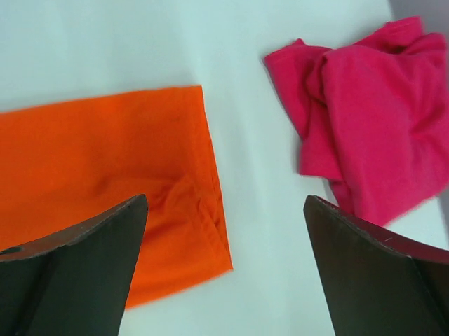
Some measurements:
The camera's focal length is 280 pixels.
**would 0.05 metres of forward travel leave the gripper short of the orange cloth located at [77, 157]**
Yes.

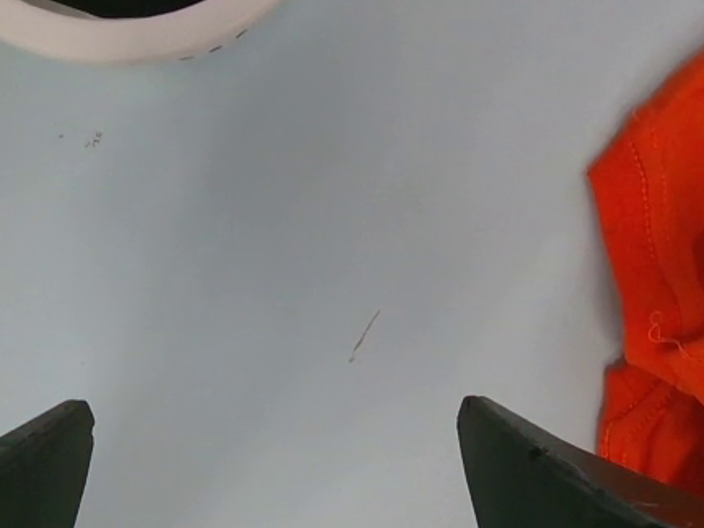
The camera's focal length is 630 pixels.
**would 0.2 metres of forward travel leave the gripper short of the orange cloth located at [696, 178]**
No.

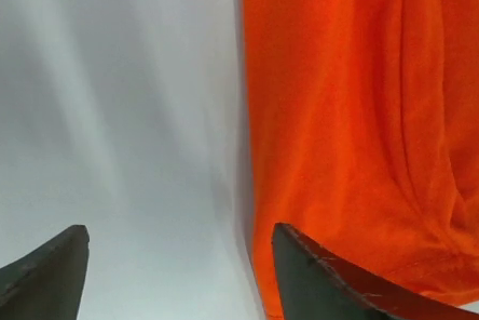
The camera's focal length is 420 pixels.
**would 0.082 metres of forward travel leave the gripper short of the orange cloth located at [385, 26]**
No.

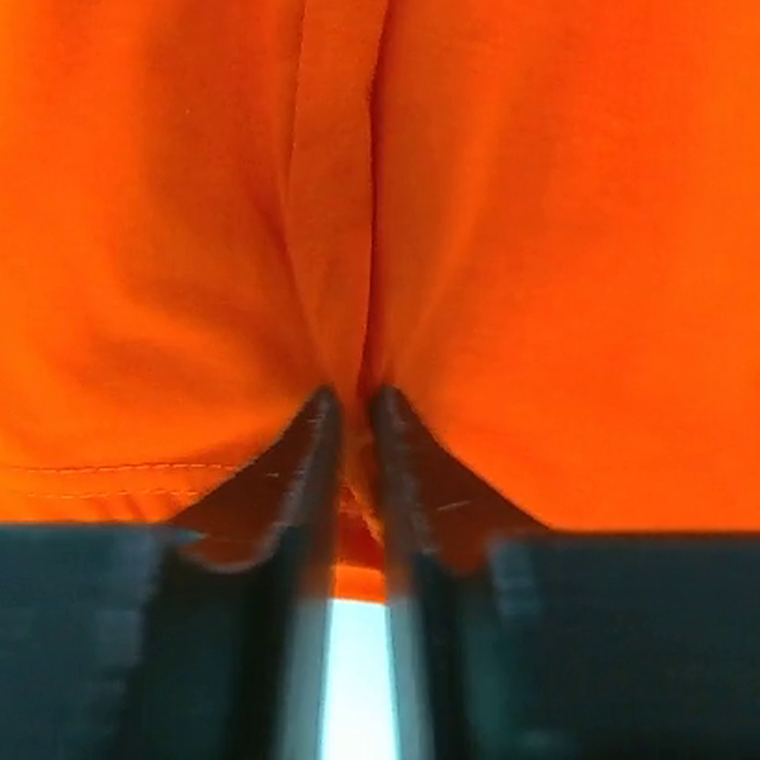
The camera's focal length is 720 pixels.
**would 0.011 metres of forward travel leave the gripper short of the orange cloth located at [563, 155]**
Yes.

